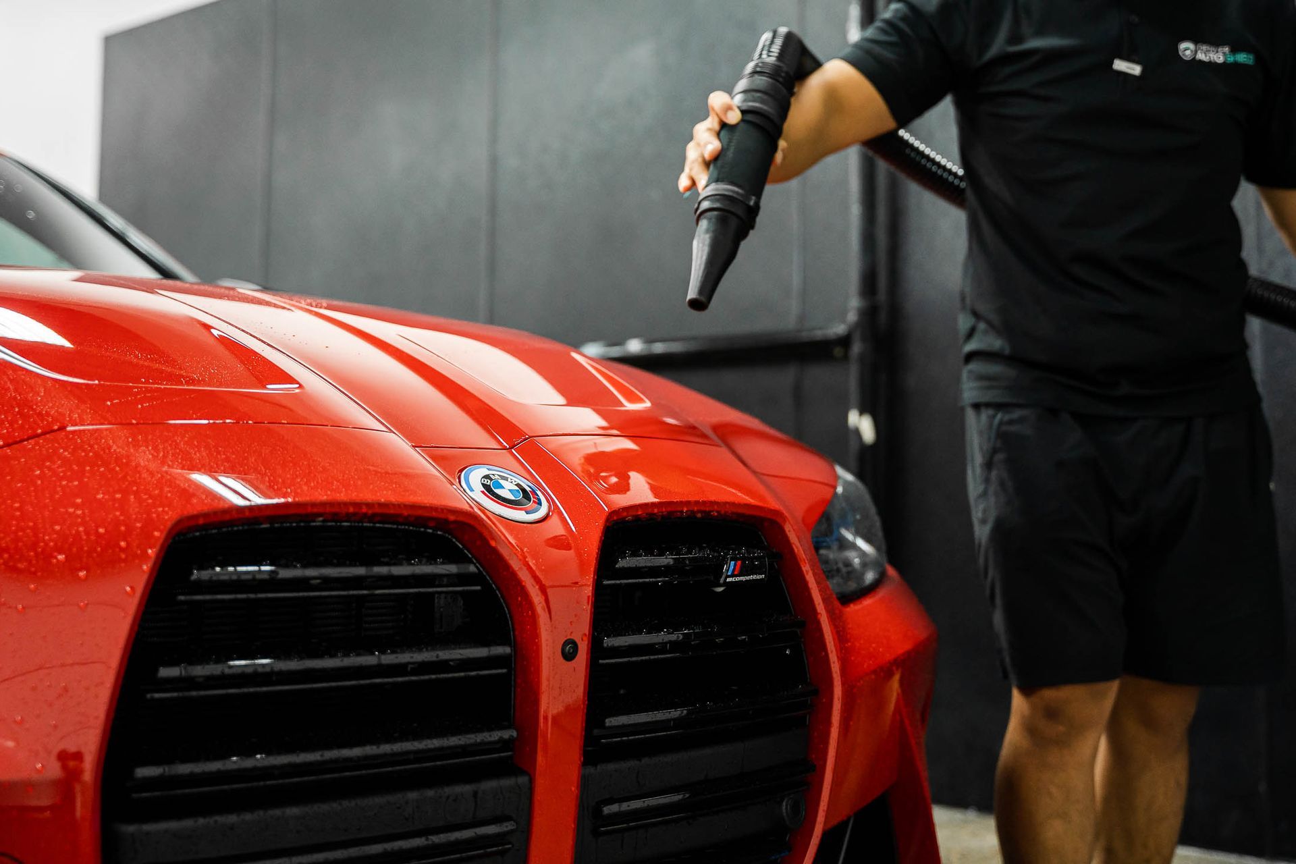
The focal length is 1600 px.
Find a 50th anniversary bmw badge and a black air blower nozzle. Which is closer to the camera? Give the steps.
50th anniversary bmw badge: at (504, 493), depth: about 145.3 cm
Black air blower nozzle: at (745, 160), depth: about 166.5 cm
Compare the depths: 145.3 < 166.5
Closer: 50th anniversary bmw badge
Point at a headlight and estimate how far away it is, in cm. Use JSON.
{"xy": [850, 541], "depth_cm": 183.9}
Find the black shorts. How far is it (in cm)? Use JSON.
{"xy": [1128, 544], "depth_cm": 196.3}
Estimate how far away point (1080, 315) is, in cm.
194.6
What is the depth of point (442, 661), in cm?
139.2
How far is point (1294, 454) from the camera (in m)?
2.858
